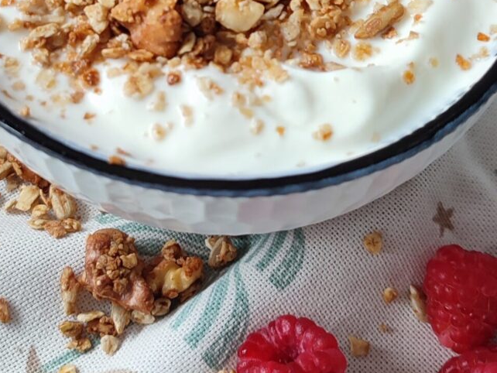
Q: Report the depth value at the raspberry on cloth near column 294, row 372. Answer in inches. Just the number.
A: 11.8
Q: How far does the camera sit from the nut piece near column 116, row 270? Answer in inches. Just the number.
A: 12.5
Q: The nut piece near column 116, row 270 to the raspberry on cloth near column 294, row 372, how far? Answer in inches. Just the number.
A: 1.6
